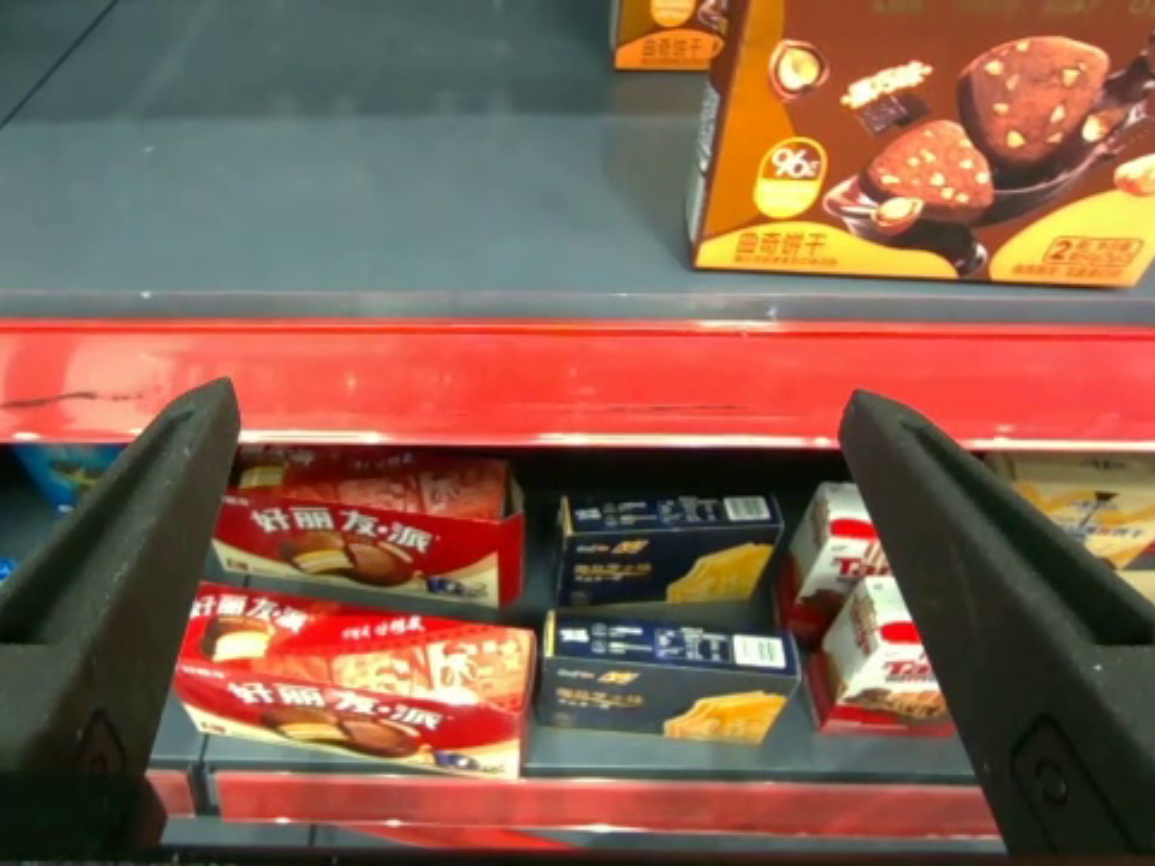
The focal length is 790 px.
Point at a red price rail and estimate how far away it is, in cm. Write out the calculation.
Position in the image: (443, 374)
Edges: (563, 446), (564, 321)
Size in pixels = √((564 - 563)² + (446 - 321)²) = 125 px
Physical size ≈ 4.2 cm
Depth = focal length × physical size / size in pixels = 790 × 4.2 / 125 = 26.5 cm
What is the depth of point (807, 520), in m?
0.578
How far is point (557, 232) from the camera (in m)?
0.273
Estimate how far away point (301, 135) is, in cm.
32.8
